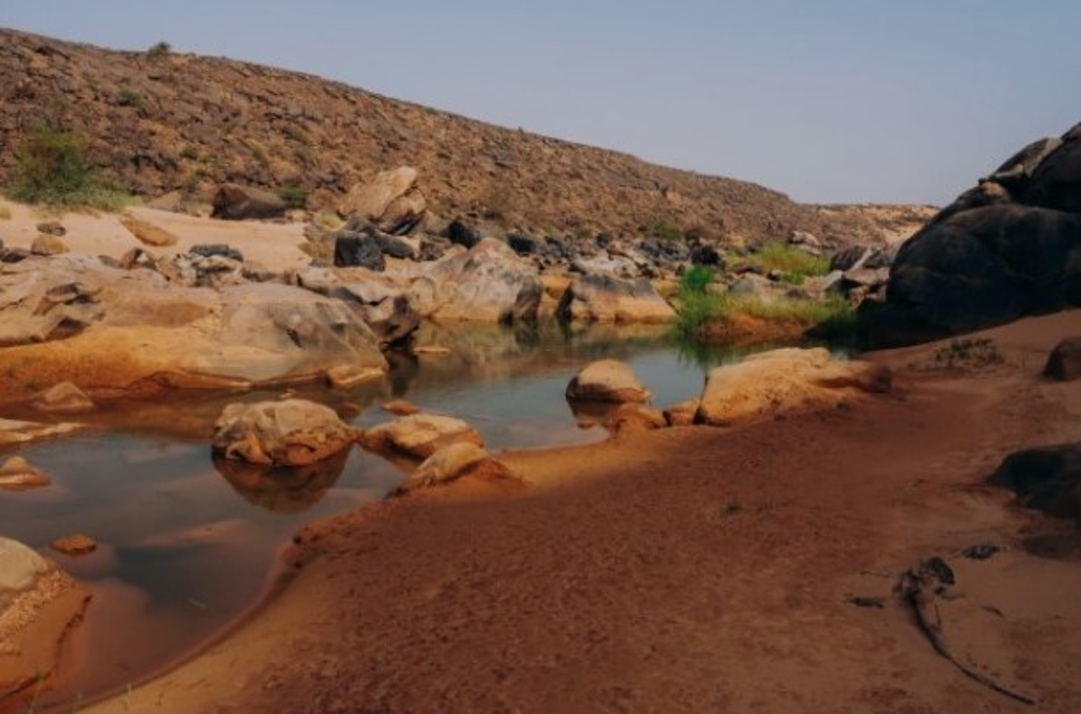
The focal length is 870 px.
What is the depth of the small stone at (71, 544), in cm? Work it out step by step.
Edge pixels: (51, 547), (95, 541)
Actual size ~ 33.2 cm
Apparent size = sqrt((95 - 51)**2 + (547 - 541)**2) = 44 px
Depth = focal length * actual size / apparent size = 870 * 33.2 / 44 = 656.5 cm
